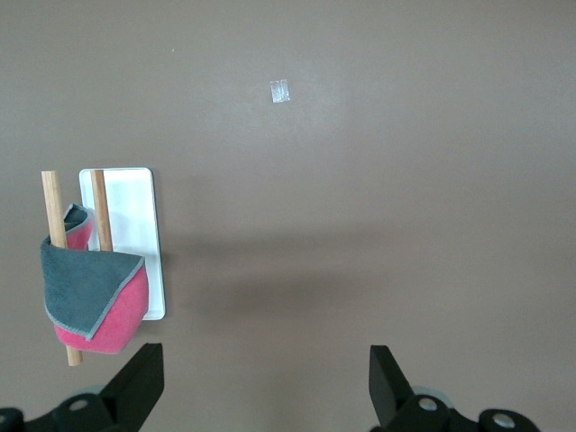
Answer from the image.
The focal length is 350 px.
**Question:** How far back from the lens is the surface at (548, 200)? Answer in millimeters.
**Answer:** 533 mm

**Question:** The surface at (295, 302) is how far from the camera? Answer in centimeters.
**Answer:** 55.8 cm

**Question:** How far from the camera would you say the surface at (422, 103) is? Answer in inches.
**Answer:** 20.1 in

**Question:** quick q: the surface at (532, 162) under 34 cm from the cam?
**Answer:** no

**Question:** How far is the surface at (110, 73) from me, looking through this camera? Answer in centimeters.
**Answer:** 50.2 cm

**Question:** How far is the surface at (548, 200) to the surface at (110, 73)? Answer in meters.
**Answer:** 0.684 m

